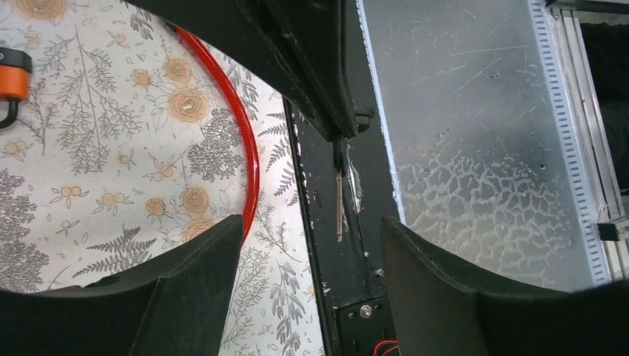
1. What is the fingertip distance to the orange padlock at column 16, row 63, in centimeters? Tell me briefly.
Measured from the fingertips, the orange padlock at column 16, row 63 is 33.2 centimeters away.
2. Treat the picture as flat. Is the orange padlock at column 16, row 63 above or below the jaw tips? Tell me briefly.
In the picture, the orange padlock at column 16, row 63 is above the jaw tips.
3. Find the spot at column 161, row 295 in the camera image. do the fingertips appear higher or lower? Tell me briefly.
In the camera image, the fingertips appear higher than the spot at column 161, row 295.
